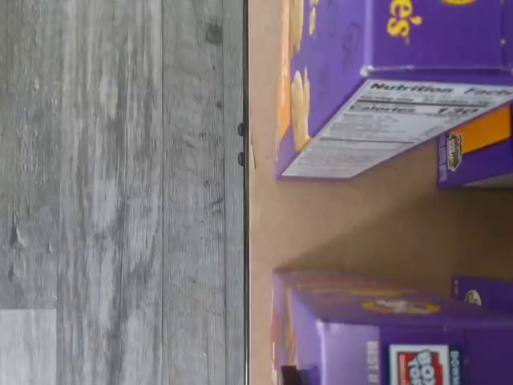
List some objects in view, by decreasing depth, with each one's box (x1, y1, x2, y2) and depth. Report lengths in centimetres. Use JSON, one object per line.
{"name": "purple cracker box", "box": [453, 276, 513, 314], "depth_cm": 26.6}
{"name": "purple cracker box", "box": [277, 0, 513, 179], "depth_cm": 11.5}

